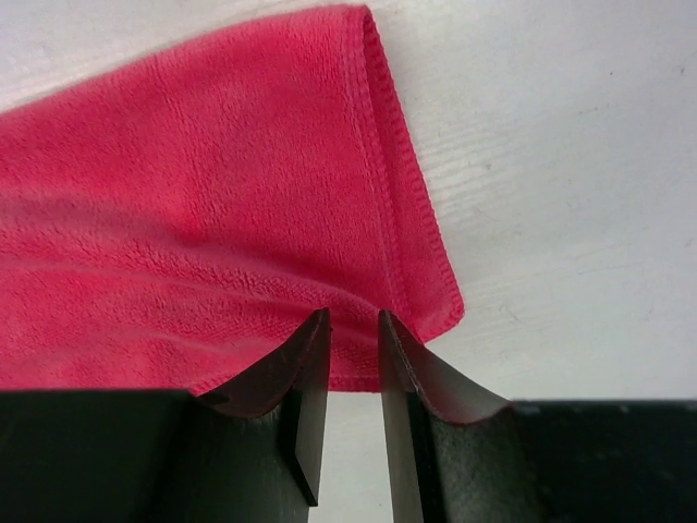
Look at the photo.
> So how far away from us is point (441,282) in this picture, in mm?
178mm
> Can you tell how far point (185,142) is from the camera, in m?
0.147m
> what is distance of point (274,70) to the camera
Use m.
0.137m
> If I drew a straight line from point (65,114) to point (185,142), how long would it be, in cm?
3.9cm
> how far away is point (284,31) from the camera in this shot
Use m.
0.131m
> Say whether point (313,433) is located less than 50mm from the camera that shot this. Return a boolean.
False
